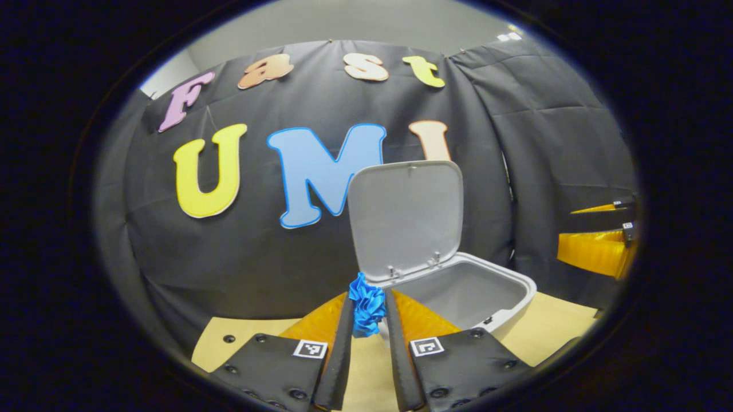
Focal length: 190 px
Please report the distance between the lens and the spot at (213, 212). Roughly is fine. ~43 cm
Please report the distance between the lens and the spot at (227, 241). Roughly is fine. ~45 cm
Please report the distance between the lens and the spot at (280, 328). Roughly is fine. ~47 cm
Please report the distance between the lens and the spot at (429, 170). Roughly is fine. ~27 cm
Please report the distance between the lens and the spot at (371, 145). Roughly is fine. ~57 cm
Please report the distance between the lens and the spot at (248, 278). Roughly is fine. ~47 cm
